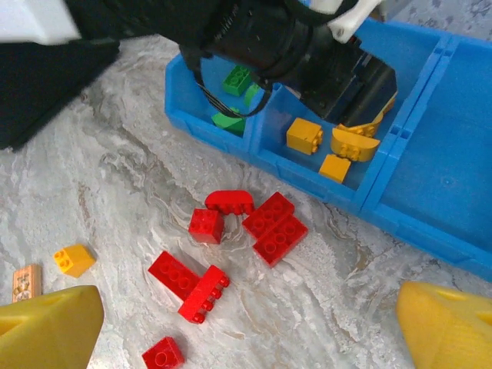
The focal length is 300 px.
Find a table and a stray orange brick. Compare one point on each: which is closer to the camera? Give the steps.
Table: at (116, 169), depth ≈ 47.6 cm
Stray orange brick: at (73, 260), depth ≈ 38.0 cm
Compare the depths: 38.0 < 47.6
Closer to the camera: stray orange brick
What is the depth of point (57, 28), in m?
0.150
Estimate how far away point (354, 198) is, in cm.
33.1
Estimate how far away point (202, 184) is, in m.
0.439
